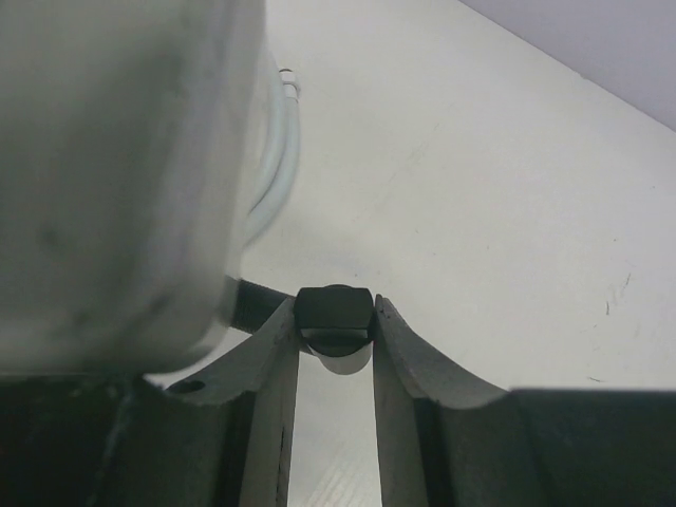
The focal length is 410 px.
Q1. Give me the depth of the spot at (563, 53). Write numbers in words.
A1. nineteen inches

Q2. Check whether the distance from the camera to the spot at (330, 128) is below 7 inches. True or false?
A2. false

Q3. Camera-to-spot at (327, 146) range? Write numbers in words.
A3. fifteen inches

